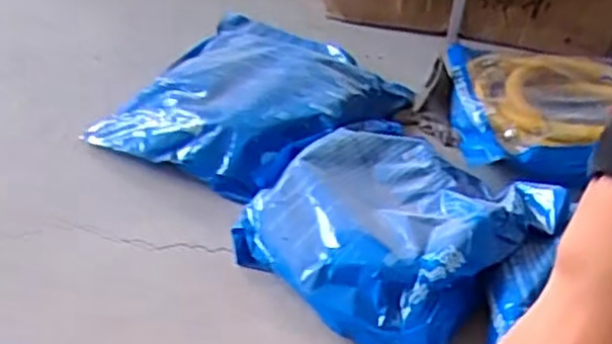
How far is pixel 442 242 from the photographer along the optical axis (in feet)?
2.016

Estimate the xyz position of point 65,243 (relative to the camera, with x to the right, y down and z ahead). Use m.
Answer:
(-0.225, 0.066, 0.647)

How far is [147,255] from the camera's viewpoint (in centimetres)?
65.3

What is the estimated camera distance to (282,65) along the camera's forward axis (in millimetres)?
832

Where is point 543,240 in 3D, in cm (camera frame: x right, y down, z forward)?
(20.8, 6.0, 63.3)

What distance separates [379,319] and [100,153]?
1.185 feet

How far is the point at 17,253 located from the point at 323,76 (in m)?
0.379

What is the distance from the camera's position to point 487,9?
0.982m

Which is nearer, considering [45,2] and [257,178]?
[257,178]

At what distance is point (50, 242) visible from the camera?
2.140 feet

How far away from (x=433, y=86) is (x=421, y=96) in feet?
0.061

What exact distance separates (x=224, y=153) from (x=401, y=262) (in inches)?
9.17

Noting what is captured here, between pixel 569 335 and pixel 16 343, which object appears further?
pixel 16 343

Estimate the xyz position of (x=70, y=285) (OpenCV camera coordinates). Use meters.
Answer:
(-0.204, 0.098, 0.598)

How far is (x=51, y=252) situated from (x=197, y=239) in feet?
0.451

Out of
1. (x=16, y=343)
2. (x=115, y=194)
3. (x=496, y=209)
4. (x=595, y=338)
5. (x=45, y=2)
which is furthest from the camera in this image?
(x=45, y=2)

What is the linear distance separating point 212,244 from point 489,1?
0.535 m

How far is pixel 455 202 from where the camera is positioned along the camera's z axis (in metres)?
0.653

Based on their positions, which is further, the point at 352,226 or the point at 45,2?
the point at 45,2

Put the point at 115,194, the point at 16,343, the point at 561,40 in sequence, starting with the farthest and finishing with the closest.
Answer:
the point at 561,40 → the point at 115,194 → the point at 16,343

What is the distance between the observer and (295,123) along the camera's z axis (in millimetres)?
740

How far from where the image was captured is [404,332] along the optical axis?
57.4 cm

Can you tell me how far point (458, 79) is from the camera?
0.868 m
